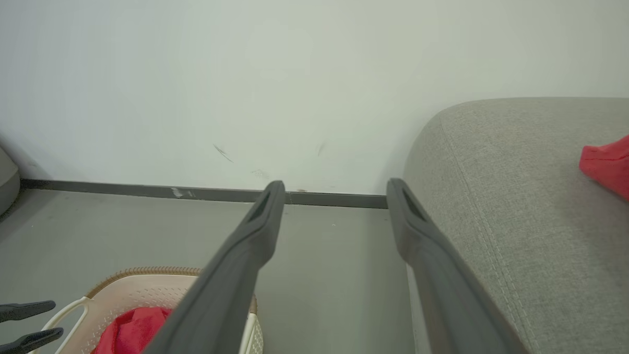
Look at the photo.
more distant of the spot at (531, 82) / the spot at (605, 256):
the spot at (531, 82)
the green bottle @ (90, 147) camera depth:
no green bottle in this image
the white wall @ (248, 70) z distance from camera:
49.8 cm
